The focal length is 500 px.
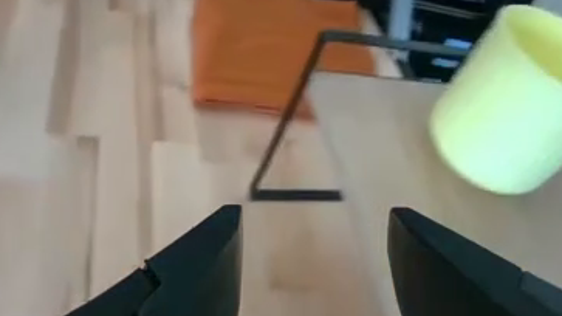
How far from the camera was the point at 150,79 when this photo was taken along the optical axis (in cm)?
55.8

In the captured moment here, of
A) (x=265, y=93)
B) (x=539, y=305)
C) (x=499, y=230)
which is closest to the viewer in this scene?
(x=539, y=305)

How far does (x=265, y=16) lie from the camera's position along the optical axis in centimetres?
70.1

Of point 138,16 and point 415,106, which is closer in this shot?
point 415,106

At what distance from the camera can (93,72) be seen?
541mm

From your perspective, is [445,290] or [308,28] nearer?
[445,290]

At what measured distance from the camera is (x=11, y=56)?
20.59 inches

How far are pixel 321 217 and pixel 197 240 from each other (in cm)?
42.6

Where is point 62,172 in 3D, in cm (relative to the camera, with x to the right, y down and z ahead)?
(-19.7, 1.3, 44.7)

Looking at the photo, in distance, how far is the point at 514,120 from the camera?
0.282 metres

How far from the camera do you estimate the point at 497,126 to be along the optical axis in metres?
0.290

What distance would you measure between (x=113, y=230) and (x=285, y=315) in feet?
0.531

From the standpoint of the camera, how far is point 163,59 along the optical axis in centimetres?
58.7

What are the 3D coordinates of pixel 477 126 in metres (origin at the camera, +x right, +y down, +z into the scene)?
(0.116, -0.019, 0.298)

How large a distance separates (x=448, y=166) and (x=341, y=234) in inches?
8.02

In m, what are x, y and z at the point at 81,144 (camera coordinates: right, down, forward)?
(-0.190, -0.013, 0.473)

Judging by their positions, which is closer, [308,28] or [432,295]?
[432,295]

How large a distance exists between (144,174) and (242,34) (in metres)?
0.264

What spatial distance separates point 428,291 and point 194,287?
41 millimetres

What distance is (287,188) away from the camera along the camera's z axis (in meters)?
0.519

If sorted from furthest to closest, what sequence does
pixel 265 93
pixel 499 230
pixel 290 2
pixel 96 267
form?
1. pixel 290 2
2. pixel 265 93
3. pixel 96 267
4. pixel 499 230

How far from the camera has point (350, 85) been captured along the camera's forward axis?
13.21 inches

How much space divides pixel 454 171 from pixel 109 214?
28.6 cm
